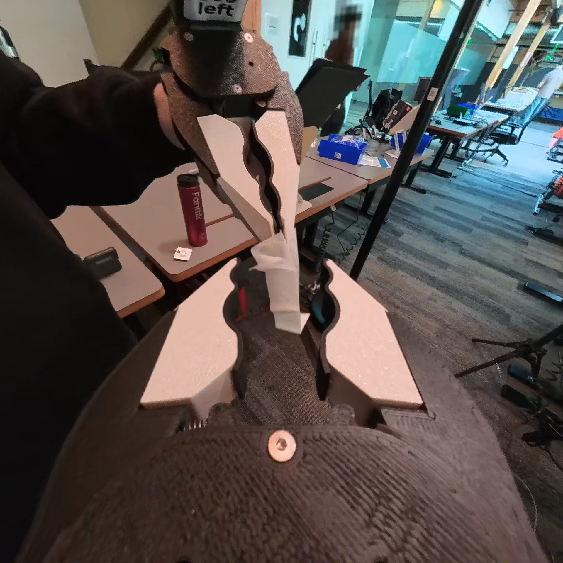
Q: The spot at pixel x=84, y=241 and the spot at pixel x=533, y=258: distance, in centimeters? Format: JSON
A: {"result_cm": 349.0}
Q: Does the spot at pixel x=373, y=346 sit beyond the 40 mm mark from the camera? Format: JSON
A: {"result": true}
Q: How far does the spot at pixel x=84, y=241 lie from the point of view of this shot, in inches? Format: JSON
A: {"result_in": 30.6}
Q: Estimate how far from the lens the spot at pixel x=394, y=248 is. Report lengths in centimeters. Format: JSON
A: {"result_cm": 221.1}
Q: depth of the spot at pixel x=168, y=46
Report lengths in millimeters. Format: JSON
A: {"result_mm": 147}
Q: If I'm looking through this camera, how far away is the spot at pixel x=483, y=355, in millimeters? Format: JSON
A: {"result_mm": 1454}
